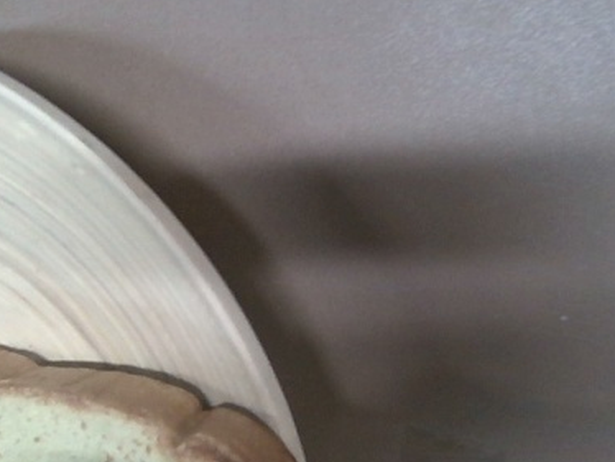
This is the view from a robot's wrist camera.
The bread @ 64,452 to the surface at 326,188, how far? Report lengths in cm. 10.4 cm.
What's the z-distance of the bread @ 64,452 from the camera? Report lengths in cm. 17.0 cm.
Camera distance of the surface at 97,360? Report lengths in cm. 19.3 cm.
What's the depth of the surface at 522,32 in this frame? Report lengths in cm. 16.4 cm.
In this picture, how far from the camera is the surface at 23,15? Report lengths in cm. 20.1 cm.
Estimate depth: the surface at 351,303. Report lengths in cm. 18.7 cm.
